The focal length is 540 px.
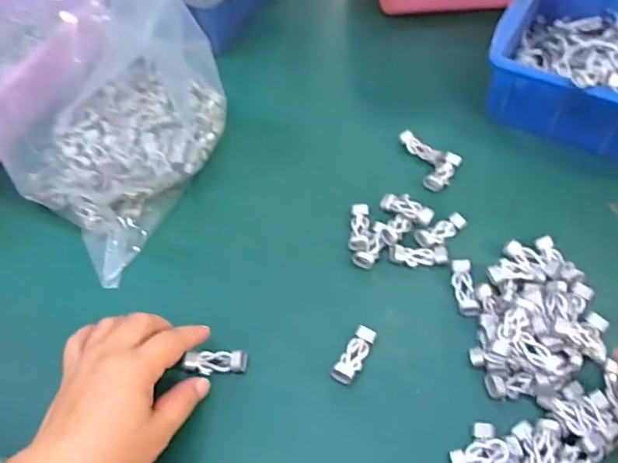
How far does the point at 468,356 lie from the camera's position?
0.383 meters

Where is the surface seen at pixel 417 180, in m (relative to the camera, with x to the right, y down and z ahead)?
(0.096, -0.045, 0.475)

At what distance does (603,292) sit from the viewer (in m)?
0.421

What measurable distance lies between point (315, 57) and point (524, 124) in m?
0.229

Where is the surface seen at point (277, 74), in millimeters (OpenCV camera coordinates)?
(-32, -163, 559)

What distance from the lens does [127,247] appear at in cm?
44.5

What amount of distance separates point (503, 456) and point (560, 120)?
0.296 metres

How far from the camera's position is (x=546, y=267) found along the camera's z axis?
0.417 meters

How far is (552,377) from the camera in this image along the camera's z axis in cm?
35.6

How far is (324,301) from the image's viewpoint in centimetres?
41.7

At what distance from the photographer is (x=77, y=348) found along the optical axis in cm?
35.4

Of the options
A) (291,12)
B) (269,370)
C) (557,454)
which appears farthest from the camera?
(291,12)

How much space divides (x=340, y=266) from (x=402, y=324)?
67mm

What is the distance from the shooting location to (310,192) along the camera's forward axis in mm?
470

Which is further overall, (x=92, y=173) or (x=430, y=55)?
(x=430, y=55)

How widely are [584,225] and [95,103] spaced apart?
45.2 centimetres

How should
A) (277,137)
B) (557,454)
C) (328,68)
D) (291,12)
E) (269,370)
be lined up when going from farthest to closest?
(291,12)
(328,68)
(277,137)
(269,370)
(557,454)

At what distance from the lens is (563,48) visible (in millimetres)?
491

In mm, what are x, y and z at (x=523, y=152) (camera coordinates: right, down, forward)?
(196, -72, 490)

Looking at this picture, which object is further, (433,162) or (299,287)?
(433,162)

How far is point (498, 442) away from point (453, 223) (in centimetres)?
17.4

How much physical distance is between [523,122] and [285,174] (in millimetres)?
225
